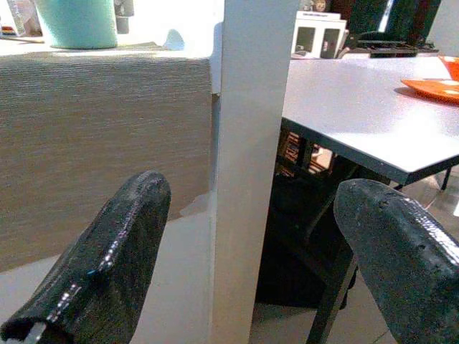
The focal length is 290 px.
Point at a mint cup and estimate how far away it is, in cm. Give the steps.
Position in the image: (74, 24)
Edges: (41, 24), (115, 24)
Span in pixels = 115 - 41 = 74 px
Physical span ~ 7.7 cm
Depth = focal length * physical span / span in pixels = 290 * 7.7 / 74 = 30.2 cm
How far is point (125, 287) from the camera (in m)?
0.065
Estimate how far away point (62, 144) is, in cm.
24.4
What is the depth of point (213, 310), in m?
0.488
